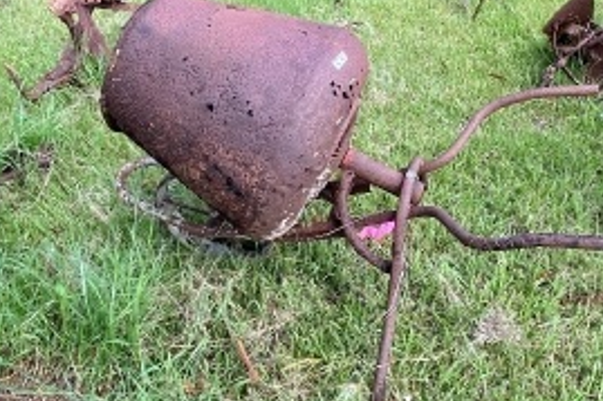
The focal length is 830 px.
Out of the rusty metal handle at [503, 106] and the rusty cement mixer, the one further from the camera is the rusty metal handle.
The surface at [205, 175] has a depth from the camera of 2.00m.
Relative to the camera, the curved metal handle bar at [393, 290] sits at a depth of 2.00m.
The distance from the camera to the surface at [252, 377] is 2.11m.
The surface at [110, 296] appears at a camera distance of 2.24m.
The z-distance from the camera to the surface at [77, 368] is 2.17m.
